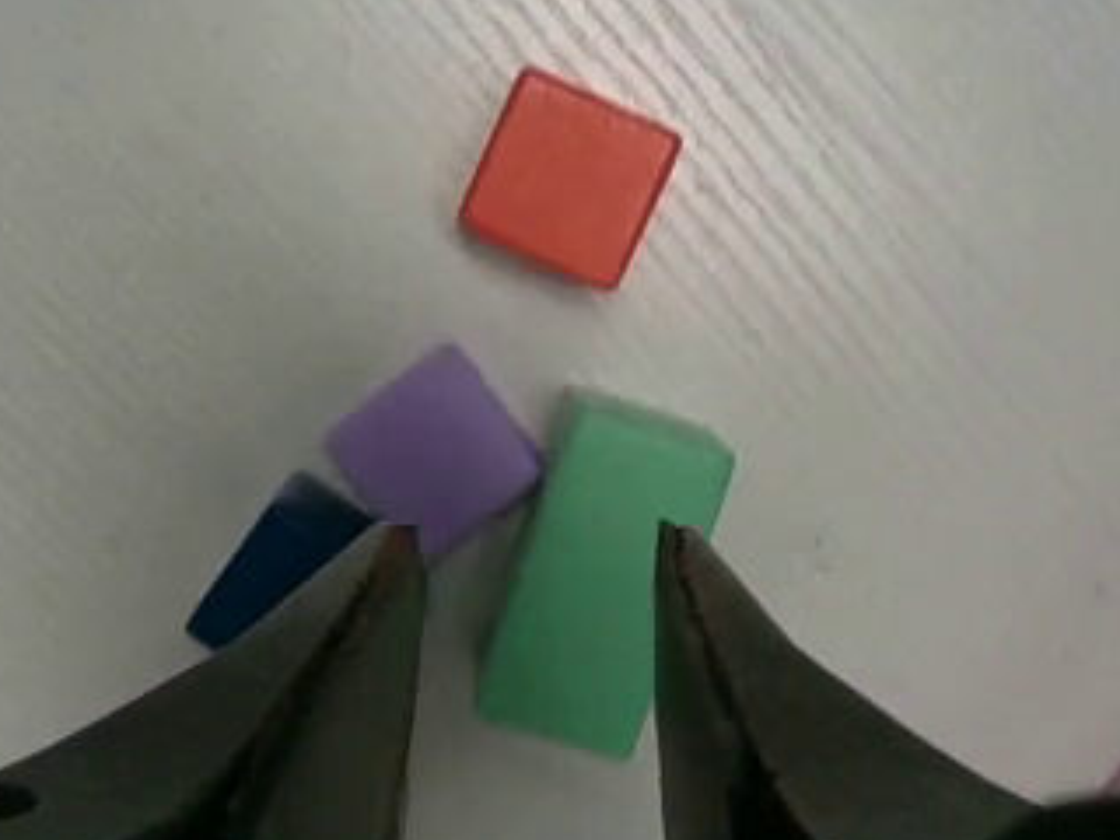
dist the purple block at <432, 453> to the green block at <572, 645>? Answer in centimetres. Close to 4.3 centimeters.
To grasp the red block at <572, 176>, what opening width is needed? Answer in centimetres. Something like 3.0 centimeters.
